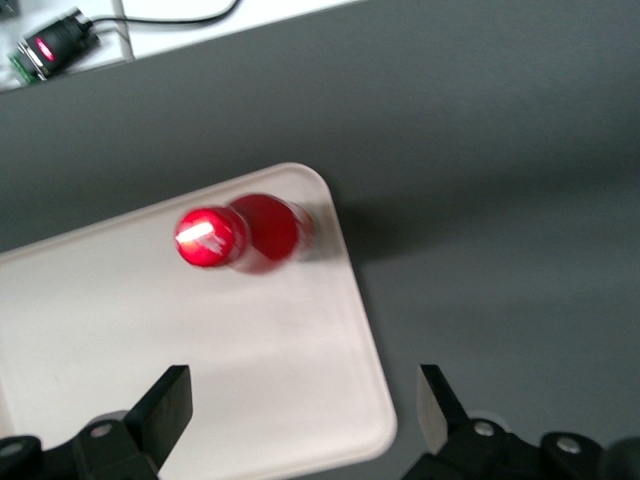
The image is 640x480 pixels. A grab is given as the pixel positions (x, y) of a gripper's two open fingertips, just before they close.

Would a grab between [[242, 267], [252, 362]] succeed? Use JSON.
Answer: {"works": false, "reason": "finger_hits_object"}

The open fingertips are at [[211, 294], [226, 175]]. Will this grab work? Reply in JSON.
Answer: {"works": true}

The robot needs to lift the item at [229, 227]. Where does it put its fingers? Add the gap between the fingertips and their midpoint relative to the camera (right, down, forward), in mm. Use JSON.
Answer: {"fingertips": [[220, 188], [229, 285]], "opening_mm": 51, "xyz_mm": [-52, -2, 202]}

